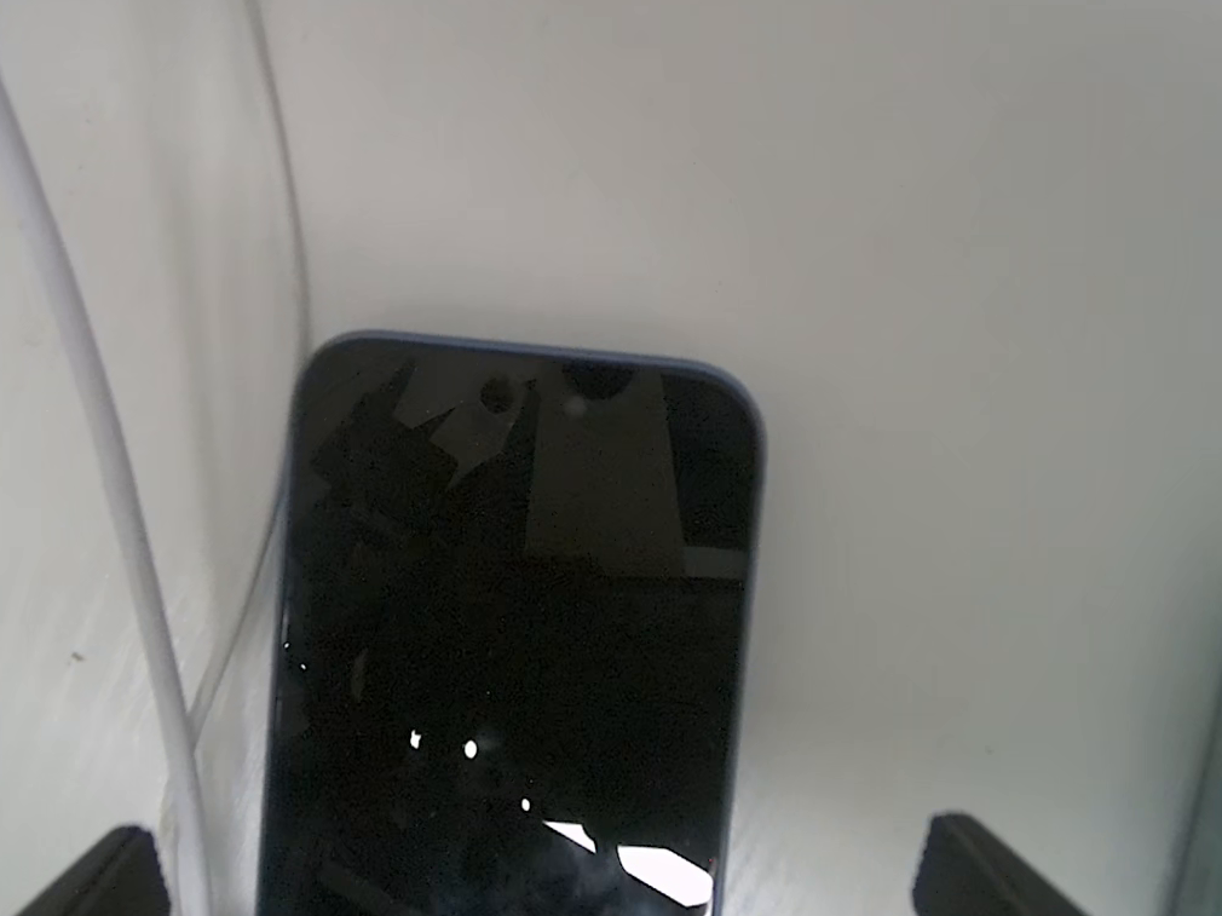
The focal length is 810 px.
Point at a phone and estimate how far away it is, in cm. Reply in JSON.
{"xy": [503, 701], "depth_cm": 12.4}
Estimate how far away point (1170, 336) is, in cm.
12.5
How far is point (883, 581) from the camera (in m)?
0.128
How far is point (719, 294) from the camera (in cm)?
12.9
